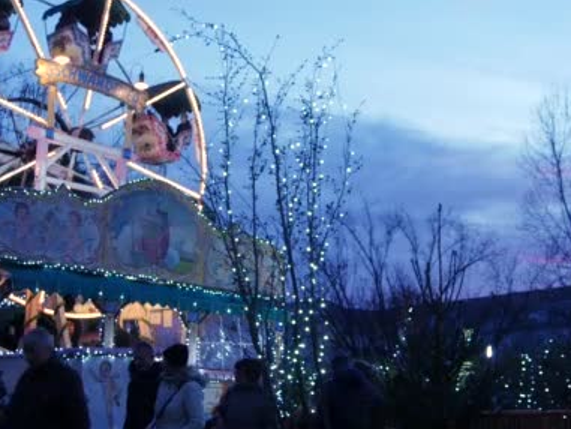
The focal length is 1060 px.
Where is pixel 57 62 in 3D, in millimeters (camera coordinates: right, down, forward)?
(-4572, -3054, 21308)

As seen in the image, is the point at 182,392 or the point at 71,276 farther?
the point at 71,276

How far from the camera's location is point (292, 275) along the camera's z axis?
923 cm

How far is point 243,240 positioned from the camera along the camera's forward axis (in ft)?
50.0

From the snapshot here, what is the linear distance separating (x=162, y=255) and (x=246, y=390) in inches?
457

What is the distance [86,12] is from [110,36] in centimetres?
75

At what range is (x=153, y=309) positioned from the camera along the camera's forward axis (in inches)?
933

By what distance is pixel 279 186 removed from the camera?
9711 mm

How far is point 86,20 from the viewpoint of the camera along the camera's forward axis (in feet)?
75.3

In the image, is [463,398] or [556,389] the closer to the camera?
[463,398]

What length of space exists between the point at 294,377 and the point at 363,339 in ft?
9.57

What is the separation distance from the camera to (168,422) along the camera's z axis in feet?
23.3

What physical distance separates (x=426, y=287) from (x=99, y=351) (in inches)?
226

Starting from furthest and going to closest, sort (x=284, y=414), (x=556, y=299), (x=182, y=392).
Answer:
(x=556, y=299), (x=284, y=414), (x=182, y=392)

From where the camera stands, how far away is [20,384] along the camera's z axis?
5.70 metres

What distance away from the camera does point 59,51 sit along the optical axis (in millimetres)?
21510

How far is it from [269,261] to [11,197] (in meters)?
4.80

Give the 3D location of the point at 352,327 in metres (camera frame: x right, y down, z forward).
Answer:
(0.80, 1.34, 12.59)

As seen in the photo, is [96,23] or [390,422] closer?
[390,422]

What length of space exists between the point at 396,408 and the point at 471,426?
637 mm

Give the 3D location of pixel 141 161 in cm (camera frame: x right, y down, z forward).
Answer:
(-323, -120, 2383)

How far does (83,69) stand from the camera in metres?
21.6

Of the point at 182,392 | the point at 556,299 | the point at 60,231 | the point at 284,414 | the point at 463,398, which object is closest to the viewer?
the point at 182,392
